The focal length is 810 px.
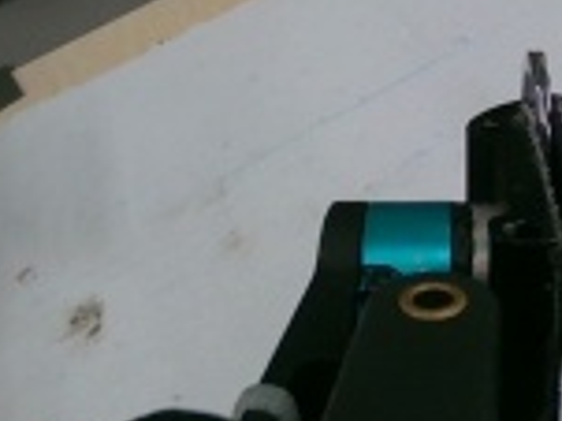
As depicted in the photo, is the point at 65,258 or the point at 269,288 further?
the point at 65,258

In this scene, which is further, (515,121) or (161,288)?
(161,288)

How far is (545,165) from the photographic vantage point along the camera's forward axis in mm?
98

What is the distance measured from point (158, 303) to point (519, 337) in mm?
311

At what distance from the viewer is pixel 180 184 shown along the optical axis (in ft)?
1.394

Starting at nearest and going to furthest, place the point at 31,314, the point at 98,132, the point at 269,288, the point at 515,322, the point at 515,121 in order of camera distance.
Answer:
the point at 515,322
the point at 515,121
the point at 269,288
the point at 31,314
the point at 98,132

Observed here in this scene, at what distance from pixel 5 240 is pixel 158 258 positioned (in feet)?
0.309

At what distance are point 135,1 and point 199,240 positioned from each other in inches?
59.27

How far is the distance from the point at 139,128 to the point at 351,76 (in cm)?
12.2

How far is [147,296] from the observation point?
0.386 meters

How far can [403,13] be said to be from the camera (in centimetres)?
44.3

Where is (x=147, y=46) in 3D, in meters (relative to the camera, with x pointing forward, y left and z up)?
(0.543, 0.083, 0.106)

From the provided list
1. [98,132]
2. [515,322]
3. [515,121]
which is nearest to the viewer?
[515,322]

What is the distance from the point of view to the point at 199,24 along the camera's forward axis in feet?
1.761

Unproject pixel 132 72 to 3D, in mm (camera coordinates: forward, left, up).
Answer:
(501, 85, 82)

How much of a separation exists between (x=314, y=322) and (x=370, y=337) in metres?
0.017

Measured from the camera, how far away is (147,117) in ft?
1.543

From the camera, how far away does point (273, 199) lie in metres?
0.394

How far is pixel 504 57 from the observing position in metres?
0.392

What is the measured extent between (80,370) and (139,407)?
3.9 centimetres

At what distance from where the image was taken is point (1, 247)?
44.4 centimetres

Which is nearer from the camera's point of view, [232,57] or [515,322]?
[515,322]

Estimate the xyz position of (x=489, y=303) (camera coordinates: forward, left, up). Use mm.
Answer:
(68, -18, -8)
